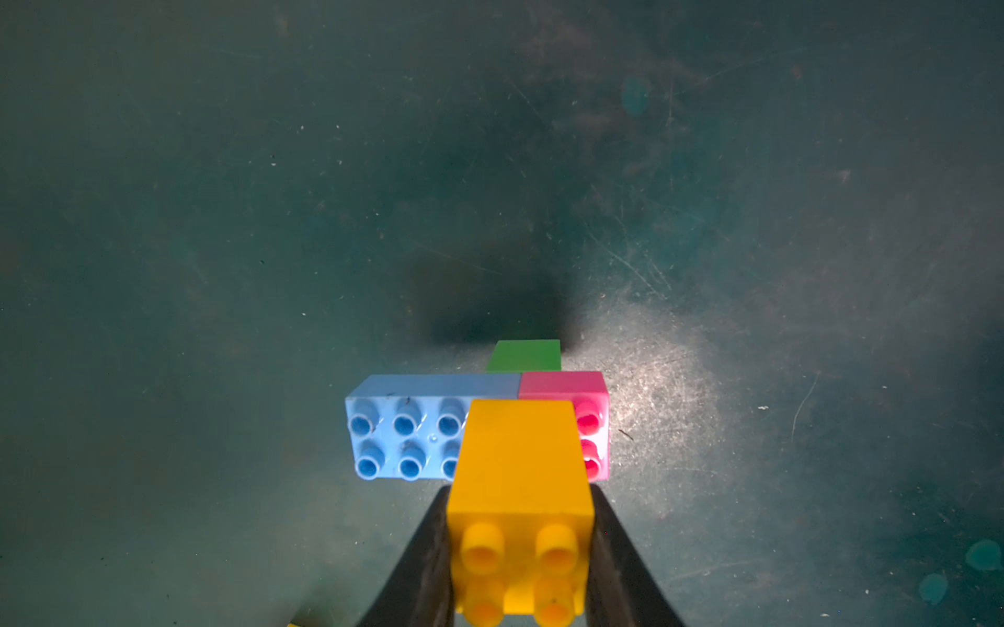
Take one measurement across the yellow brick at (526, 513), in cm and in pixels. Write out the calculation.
Physical size ≈ 3.2 cm
Endpoints: (447, 513), (593, 513)
Size in the image = 593 - 447 = 146 px
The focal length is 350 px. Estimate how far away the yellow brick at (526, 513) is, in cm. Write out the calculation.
Depth = focal length × physical size / size in the image = 350 × 3.2 / 146 = 7.7 cm
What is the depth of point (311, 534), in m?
0.222
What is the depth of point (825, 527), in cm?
18.4
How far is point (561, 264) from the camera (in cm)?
17.2
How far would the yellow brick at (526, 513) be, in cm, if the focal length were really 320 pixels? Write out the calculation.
Depth = focal length × physical size / size in the image = 320 × 3.2 / 146 = 7.0 cm
